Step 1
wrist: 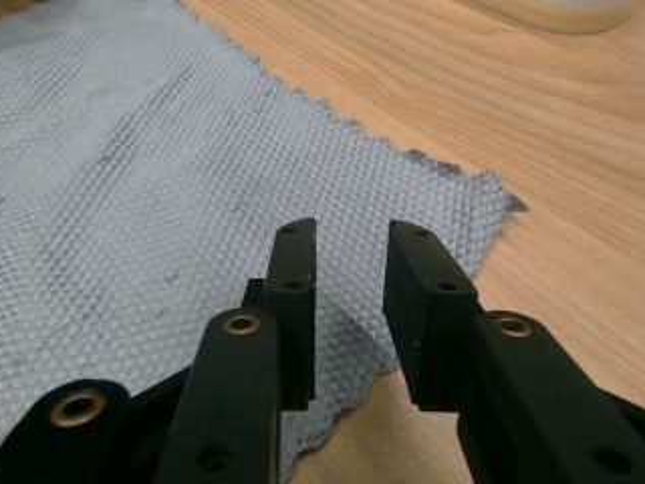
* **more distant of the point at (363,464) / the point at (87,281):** the point at (87,281)
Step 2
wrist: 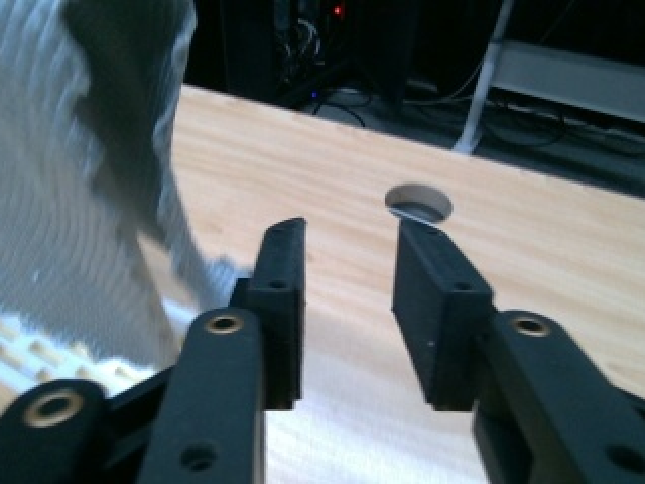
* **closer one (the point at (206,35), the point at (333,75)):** the point at (206,35)
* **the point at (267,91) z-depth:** 159.3 centimetres
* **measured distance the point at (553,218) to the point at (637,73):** 124.4 centimetres
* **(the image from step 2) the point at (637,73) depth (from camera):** 122.7 centimetres
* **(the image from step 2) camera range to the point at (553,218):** 31.6 centimetres
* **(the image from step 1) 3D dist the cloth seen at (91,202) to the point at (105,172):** 1.4 centimetres
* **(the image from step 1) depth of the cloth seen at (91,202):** 14.4 centimetres
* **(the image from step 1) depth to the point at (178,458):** 4.7 centimetres
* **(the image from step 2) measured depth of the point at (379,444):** 19.5 centimetres
